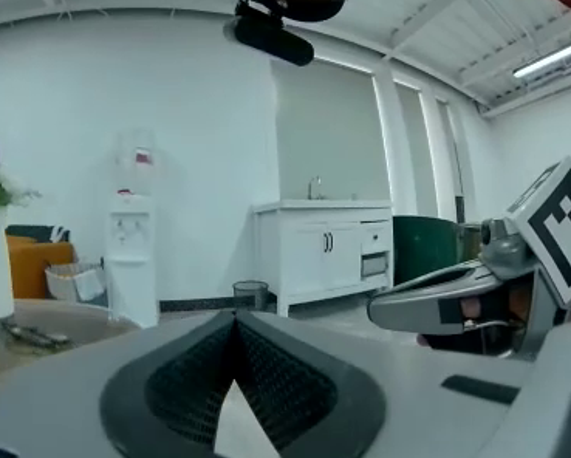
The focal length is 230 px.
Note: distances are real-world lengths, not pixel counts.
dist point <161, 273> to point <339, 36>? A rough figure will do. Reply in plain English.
Straight-line distance, point <161, 273> to point <339, 36>: 3.0 m.
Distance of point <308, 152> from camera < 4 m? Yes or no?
Yes.
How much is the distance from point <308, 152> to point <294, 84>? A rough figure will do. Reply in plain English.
The 3D distance between point <308, 152> and point <294, 84> comes to 0.7 m.
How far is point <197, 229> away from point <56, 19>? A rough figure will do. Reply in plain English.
The actual distance between point <197, 229> and point <56, 19> is close to 2.6 m.
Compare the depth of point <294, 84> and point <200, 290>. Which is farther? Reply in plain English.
For point <294, 84> versus point <200, 290>, the deeper object is point <294, 84>.
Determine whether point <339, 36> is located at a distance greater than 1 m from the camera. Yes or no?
Yes.
